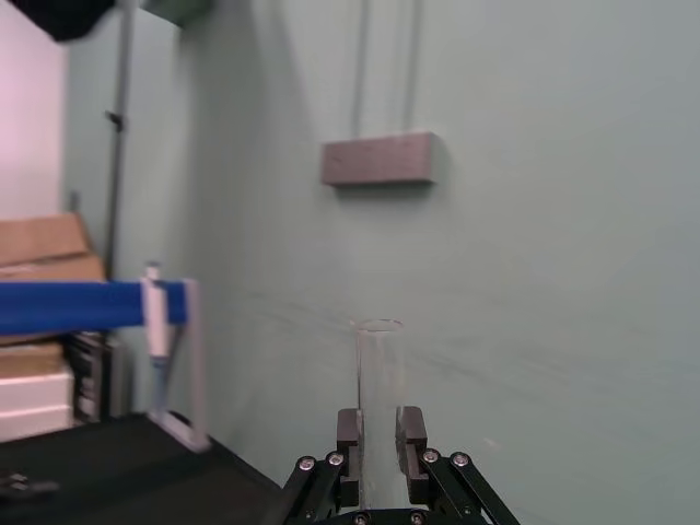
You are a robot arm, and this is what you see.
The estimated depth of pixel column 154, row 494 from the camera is 22.9 in.
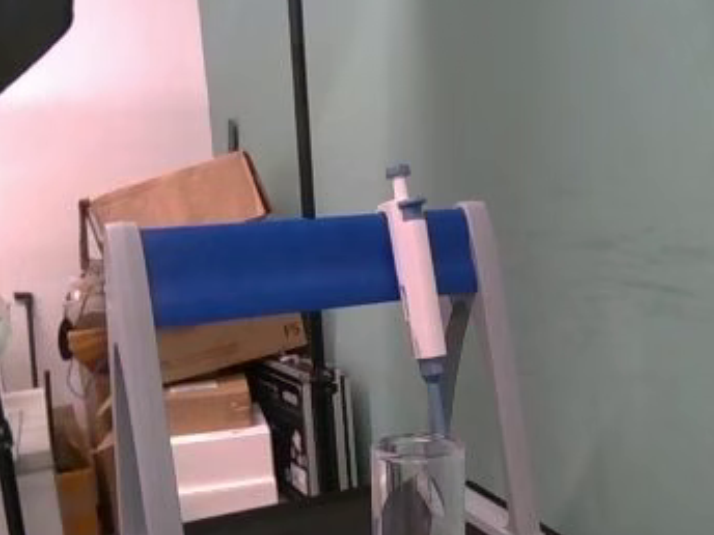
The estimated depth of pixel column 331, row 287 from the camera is 23.9 in.
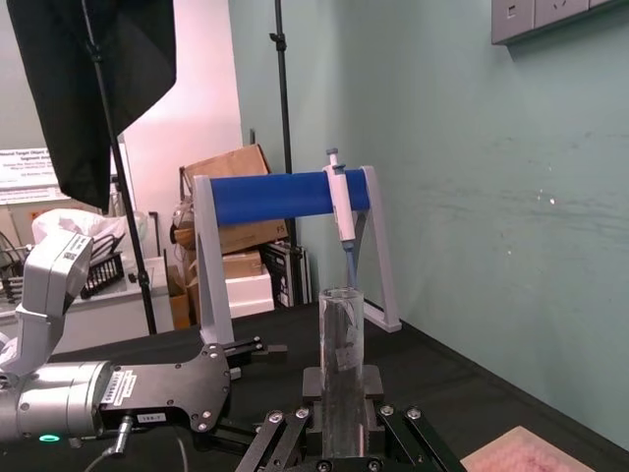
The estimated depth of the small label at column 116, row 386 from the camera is 12.0 in.
